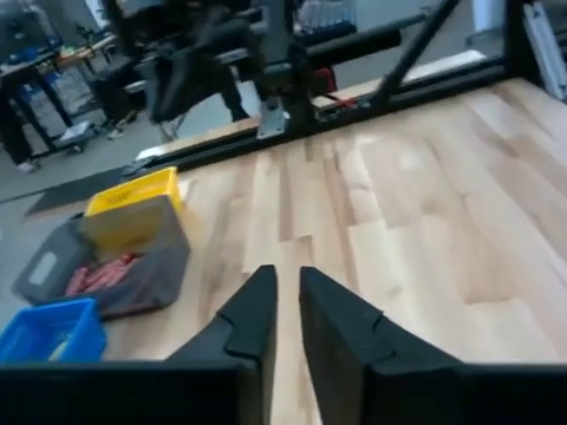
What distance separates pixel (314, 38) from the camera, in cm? 92.7 centimeters, roughly.
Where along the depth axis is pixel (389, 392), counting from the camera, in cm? Its depth is about 5.4 centimeters.
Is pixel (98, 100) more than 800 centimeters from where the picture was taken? no
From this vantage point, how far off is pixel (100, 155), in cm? 359.5 centimeters.
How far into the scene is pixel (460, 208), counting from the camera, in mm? Maybe 443 millimeters.
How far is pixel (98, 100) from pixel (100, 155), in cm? That's roughly 69.3 centimeters.
